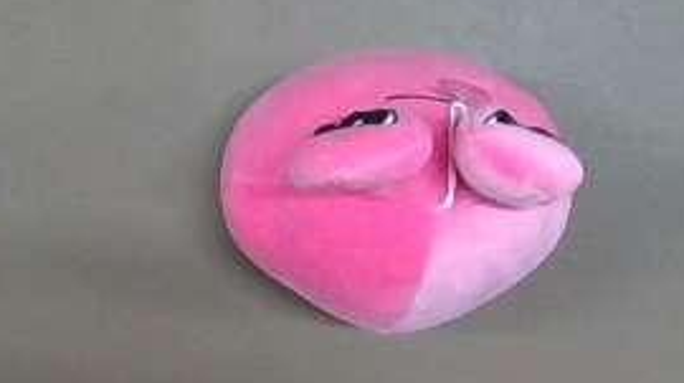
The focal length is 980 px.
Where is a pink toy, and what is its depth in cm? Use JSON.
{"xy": [399, 183], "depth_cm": 45.0}
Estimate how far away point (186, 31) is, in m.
0.596
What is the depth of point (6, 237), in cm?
62.4
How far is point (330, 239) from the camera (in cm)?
48.2
